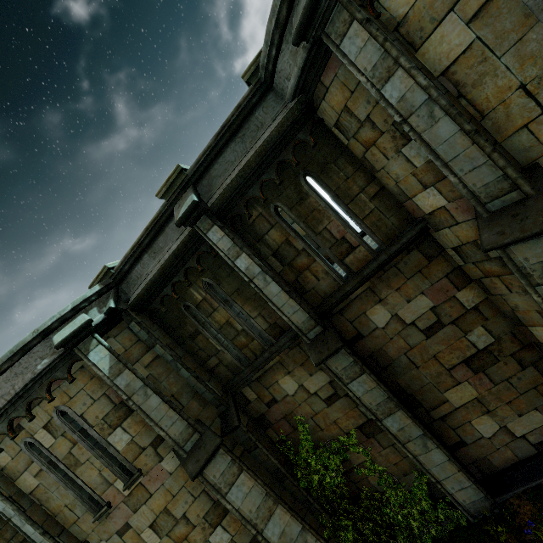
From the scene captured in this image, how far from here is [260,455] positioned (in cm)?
740

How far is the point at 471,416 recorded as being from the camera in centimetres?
632

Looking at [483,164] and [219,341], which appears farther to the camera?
[219,341]

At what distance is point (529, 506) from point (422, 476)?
1969 millimetres

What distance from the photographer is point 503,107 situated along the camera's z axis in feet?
12.0

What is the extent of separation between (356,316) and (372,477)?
4519mm

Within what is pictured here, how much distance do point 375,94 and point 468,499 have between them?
28.5ft

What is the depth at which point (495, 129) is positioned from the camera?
3828mm

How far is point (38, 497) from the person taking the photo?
6.68 m

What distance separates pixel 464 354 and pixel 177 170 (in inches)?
304

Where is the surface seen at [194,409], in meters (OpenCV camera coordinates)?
(-2.10, 3.77, 7.42)

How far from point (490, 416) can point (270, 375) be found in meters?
5.23

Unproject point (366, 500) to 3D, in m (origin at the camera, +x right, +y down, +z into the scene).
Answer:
(2.52, 6.08, 7.22)

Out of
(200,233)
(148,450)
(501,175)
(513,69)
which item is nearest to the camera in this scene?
(513,69)

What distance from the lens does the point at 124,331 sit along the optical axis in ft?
24.3

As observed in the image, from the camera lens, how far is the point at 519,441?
6152mm

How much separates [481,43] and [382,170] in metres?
2.29

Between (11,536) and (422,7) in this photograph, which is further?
(11,536)

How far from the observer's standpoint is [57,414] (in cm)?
653

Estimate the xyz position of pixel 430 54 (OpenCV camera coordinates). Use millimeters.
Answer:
(2193, -2988, 3742)

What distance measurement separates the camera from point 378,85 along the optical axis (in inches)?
161

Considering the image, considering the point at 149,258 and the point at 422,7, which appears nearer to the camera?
the point at 422,7

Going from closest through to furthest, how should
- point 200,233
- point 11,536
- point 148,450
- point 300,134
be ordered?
point 300,134
point 200,233
point 148,450
point 11,536
